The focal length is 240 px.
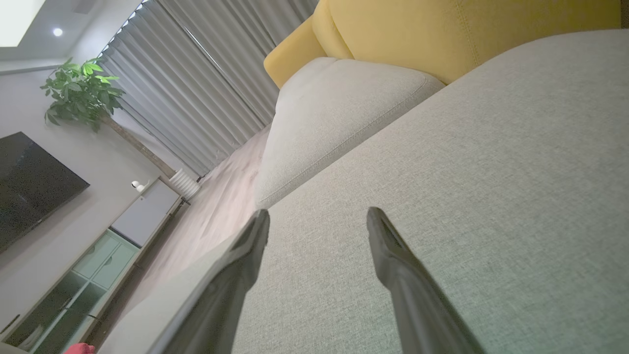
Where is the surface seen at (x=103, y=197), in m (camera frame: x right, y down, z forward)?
(-2.217, 0.007, 2.474)

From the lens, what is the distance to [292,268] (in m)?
0.26

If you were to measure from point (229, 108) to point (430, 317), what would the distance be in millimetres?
3915

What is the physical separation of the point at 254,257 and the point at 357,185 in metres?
0.23

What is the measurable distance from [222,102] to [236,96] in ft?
0.76

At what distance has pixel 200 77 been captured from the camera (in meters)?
3.28

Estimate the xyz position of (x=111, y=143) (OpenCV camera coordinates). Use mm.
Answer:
(-2518, -663, 2928)

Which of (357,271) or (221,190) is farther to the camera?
(221,190)

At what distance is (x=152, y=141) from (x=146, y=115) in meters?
0.37

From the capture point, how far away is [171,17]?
2905 millimetres

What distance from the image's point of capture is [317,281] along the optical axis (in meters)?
0.23

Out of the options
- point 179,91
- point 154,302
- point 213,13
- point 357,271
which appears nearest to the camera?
point 357,271

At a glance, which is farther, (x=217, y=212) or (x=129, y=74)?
(x=129, y=74)

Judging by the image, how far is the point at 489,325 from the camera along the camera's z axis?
0.437ft

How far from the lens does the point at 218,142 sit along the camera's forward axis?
148.17 inches

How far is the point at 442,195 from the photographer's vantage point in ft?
0.69

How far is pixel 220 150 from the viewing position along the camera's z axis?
3.82 metres

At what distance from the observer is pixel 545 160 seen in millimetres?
177

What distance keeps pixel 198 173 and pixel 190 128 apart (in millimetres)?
758

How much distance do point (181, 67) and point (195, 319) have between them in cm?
401.6

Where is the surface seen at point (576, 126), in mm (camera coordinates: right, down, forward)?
(206, -55, 181)

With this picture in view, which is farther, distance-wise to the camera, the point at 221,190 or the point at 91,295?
the point at 221,190

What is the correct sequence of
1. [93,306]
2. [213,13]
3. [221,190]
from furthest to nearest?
[213,13]
[221,190]
[93,306]
